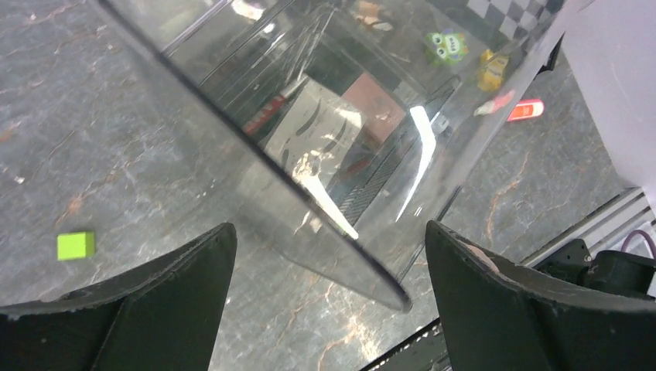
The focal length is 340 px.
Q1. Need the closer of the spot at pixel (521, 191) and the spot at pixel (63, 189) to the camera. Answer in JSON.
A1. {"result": "spot at pixel (63, 189)"}

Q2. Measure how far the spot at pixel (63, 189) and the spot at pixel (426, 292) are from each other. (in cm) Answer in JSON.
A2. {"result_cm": 47.1}

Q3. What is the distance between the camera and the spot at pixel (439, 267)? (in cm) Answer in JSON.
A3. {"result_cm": 12.7}

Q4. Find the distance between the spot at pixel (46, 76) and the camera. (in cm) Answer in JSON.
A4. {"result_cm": 37.1}

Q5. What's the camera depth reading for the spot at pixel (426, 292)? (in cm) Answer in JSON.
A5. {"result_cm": 48.3}

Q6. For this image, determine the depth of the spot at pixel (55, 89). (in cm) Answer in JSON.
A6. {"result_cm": 37.2}

